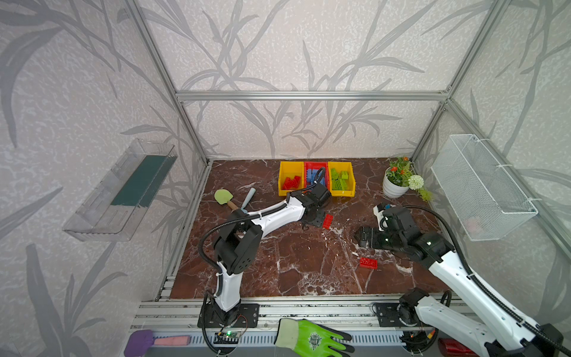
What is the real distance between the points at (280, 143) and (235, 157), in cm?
28.3
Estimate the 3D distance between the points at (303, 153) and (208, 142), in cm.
52.1
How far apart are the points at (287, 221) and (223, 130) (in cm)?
72.1
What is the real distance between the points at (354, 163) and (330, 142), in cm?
17.8
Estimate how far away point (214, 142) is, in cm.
117.9
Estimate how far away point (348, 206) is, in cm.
104.2
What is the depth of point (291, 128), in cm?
112.3
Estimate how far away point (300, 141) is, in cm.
118.5
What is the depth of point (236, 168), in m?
1.198
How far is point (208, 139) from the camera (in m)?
1.166
